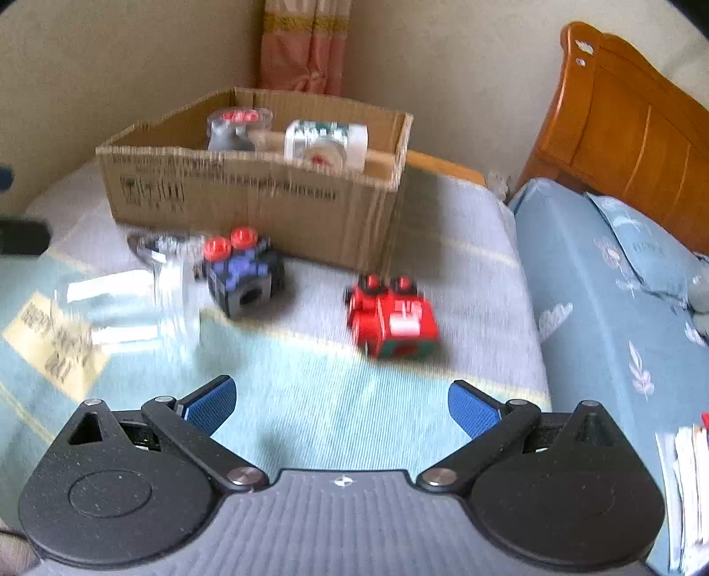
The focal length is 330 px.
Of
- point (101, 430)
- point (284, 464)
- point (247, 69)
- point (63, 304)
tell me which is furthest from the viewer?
point (247, 69)

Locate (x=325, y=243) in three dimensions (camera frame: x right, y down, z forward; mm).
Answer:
(-13, -43, 232)

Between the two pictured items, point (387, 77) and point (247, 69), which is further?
point (387, 77)

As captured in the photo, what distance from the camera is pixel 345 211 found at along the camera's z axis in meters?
0.210

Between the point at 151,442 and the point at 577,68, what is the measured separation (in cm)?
123.0

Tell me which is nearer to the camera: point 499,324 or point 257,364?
point 257,364

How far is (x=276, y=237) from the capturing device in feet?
0.776

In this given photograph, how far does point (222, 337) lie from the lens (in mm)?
194

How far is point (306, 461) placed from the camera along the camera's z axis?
0.153m

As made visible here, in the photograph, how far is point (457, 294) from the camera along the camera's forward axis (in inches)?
10.02

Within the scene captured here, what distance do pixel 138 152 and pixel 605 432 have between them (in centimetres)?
30.0

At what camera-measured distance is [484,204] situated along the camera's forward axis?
1.226ft

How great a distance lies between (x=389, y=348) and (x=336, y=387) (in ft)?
0.125

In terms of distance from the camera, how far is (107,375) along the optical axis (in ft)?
0.530

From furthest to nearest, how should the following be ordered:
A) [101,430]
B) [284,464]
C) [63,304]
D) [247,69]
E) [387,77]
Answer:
[387,77], [247,69], [63,304], [284,464], [101,430]

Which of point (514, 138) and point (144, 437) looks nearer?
point (144, 437)

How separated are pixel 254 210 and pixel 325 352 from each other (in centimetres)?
11.0

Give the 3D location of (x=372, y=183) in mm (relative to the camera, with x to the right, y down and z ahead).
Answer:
(18, -73, 192)

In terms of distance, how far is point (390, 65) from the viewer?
88.6 cm

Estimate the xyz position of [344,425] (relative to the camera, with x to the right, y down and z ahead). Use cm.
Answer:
(0.1, 6.5, 17.0)

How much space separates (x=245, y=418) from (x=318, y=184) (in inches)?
5.75

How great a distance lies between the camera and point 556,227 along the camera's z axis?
26.73 inches

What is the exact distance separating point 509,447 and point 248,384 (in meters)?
0.145
